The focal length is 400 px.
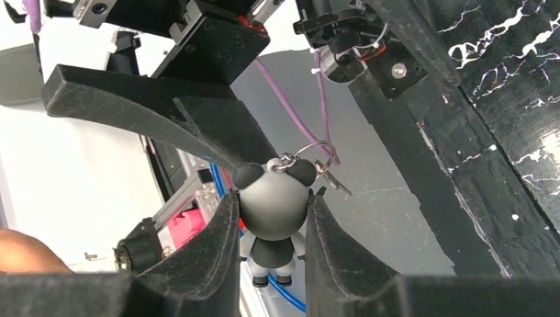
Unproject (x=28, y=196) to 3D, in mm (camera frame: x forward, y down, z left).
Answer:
(1982, 187, 1254)

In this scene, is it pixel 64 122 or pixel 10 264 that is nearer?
pixel 10 264

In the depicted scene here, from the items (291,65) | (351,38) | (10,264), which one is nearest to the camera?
(351,38)

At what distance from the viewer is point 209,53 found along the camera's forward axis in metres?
0.194

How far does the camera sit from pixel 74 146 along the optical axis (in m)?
2.246

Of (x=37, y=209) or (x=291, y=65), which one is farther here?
(x=37, y=209)

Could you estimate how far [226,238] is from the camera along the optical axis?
9.8cm

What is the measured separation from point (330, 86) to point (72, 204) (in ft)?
6.384

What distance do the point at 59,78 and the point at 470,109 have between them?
422mm

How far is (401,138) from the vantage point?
50.8 cm

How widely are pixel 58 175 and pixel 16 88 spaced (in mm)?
558

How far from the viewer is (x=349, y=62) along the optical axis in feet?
1.794

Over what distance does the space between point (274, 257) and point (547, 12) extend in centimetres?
38.9

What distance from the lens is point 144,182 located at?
2.427 meters

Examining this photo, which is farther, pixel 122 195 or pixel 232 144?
pixel 122 195

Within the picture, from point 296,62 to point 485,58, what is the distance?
0.280 metres

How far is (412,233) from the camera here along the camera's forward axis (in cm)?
51.4

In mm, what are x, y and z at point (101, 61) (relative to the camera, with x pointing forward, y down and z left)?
(355, -88, 160)

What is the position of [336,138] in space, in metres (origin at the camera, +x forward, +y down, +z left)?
(0.585, -0.030, -0.083)

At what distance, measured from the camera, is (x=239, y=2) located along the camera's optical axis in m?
0.188

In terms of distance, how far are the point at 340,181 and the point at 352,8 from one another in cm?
26.0

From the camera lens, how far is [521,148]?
41.1 centimetres

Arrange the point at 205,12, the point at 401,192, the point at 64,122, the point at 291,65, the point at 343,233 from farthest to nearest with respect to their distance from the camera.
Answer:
the point at 64,122
the point at 291,65
the point at 401,192
the point at 205,12
the point at 343,233
